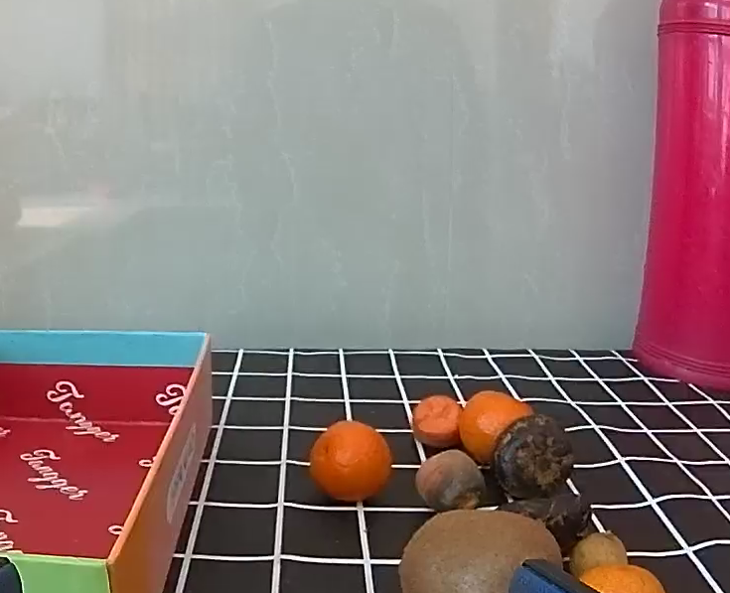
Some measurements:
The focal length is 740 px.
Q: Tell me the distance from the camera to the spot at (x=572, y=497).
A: 306 mm
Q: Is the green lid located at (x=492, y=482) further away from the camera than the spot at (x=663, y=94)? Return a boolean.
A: The camera can't see the green lid from here.
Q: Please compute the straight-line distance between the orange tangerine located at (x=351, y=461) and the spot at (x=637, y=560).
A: 145 mm
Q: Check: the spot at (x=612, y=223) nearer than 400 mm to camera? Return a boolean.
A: False
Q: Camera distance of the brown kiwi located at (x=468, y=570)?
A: 248 mm
